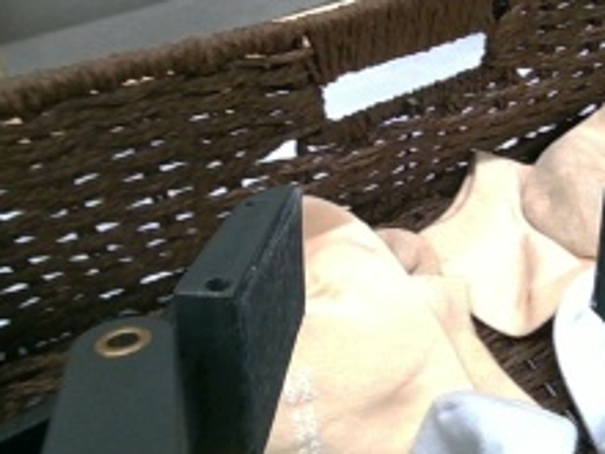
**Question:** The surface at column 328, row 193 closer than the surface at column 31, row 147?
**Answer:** no

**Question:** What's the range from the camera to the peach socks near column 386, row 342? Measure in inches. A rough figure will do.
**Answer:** roughly 9 inches

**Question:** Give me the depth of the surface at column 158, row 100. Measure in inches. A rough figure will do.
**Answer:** roughly 8 inches

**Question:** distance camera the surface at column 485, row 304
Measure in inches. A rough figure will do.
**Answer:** roughly 10 inches

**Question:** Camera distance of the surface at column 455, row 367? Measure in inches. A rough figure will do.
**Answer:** roughly 9 inches

